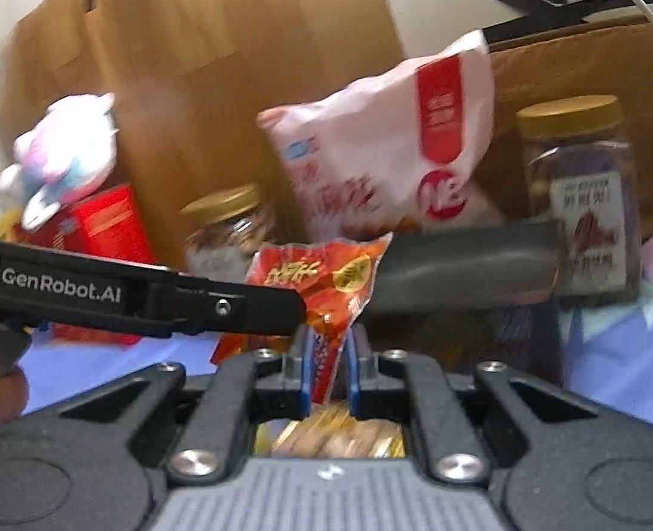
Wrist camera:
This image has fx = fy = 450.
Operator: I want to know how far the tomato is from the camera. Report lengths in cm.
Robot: Not found.
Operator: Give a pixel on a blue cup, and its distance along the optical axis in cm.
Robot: Blue cup not visible.
Operator: Guess how far the surface at <357, 101> is from the lens. Report lengths in cm.
Robot: About 37.1 centimetres.
